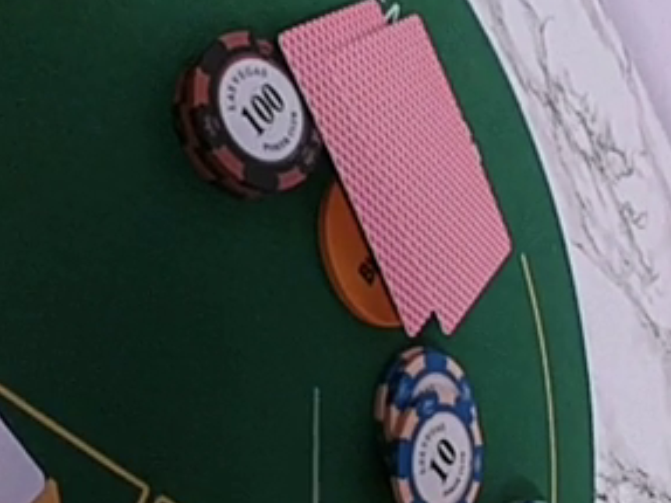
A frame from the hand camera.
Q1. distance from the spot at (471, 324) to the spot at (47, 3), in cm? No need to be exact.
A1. about 16 cm

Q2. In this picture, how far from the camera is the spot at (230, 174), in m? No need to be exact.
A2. about 0.18 m

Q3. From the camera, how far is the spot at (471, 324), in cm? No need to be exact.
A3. about 26 cm

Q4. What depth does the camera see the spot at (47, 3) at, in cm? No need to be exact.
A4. about 16 cm

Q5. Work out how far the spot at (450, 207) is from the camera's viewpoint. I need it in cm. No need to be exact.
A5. about 25 cm

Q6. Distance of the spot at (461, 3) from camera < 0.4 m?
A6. yes

